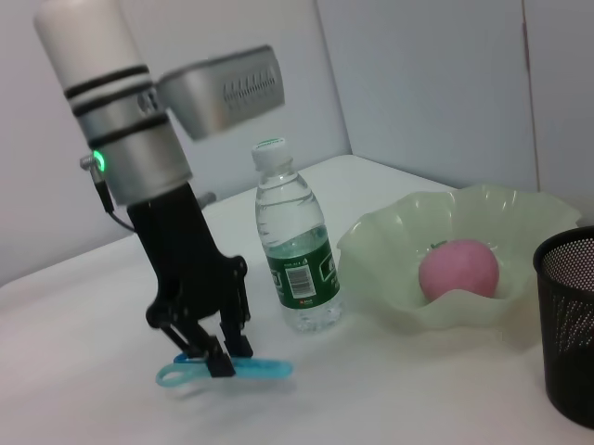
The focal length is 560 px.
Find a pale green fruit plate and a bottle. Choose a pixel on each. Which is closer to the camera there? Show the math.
Pale green fruit plate: pixel (384, 247), depth ≈ 57.5 cm
Bottle: pixel (290, 218), depth ≈ 48.1 cm
Depths: 48.1 < 57.5
Answer: bottle
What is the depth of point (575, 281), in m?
0.383
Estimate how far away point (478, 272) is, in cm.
46.7
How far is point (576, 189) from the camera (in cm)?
57.6
